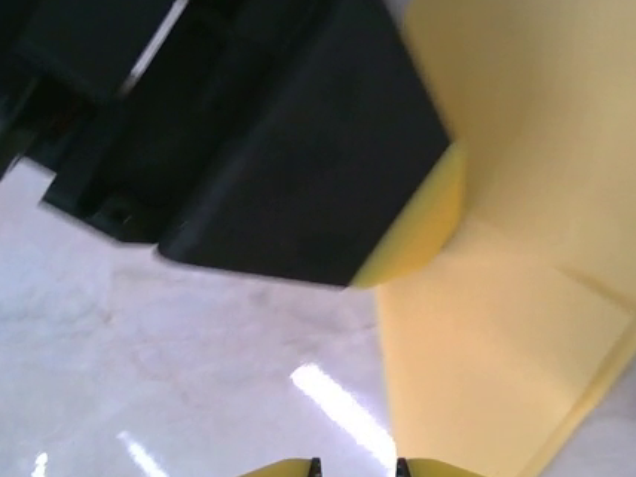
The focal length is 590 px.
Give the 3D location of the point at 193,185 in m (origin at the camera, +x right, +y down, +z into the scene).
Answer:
(-0.022, -0.009, 0.104)

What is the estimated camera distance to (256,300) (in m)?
0.186

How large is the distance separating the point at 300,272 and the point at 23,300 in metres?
0.200

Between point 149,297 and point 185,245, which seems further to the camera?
point 149,297

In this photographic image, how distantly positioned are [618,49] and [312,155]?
80mm

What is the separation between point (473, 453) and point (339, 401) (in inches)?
1.62

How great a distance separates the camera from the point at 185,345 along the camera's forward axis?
0.203 meters

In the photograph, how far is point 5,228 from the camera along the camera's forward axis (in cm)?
27.5

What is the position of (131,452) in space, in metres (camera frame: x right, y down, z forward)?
(-0.069, 0.079, 0.216)

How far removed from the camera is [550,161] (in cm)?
13.7

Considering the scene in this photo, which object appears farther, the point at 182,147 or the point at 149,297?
the point at 149,297

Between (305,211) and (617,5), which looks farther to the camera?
(617,5)

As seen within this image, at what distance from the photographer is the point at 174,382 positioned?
20.5 cm

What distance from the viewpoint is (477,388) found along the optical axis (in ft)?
0.469

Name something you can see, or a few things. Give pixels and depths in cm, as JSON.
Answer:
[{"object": "paper", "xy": [595, 132], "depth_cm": 13.2}]

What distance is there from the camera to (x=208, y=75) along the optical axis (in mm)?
100

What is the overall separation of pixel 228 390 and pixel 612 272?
0.122 meters

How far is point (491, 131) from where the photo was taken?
146 millimetres
